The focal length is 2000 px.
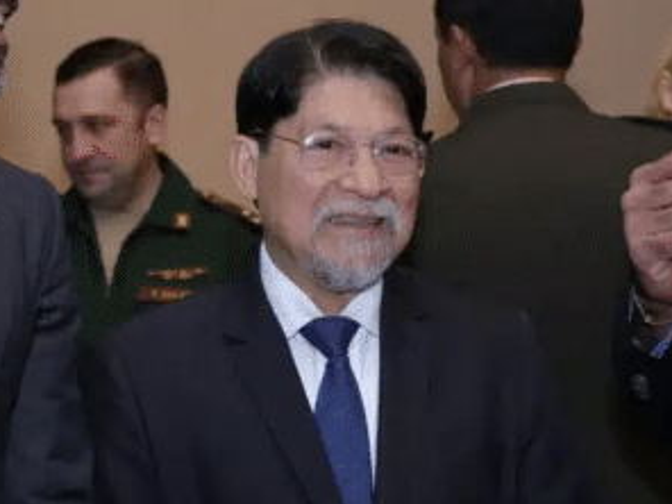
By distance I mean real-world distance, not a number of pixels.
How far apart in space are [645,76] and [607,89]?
0.13 m

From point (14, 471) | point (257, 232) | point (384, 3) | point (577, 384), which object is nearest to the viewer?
point (14, 471)

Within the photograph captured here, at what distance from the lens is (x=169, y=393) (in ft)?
8.00

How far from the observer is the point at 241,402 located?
2.43 m

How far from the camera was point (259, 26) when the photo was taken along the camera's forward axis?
204 inches

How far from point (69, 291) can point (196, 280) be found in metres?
1.89

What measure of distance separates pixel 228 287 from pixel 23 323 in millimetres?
392

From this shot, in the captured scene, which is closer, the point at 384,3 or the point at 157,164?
the point at 157,164

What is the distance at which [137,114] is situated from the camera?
4.46 m

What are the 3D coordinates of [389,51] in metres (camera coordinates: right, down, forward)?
(0.07, -0.26, 2.59)

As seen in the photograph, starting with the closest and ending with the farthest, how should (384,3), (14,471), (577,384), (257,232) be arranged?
(14,471), (577,384), (257,232), (384,3)

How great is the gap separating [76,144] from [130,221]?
21cm

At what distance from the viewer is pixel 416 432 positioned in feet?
7.98

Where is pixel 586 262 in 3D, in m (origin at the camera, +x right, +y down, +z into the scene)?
(0.40, 0.02, 3.17)

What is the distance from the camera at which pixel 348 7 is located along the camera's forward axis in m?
5.24

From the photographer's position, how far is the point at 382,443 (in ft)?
7.93

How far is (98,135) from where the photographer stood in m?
4.44

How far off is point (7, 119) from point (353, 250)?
270 centimetres

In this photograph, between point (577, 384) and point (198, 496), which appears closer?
point (198, 496)

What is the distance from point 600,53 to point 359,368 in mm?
3156

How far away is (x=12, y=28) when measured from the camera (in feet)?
16.3

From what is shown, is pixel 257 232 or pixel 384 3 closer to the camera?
pixel 257 232

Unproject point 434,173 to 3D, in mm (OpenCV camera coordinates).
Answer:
(161, -128, 3258)
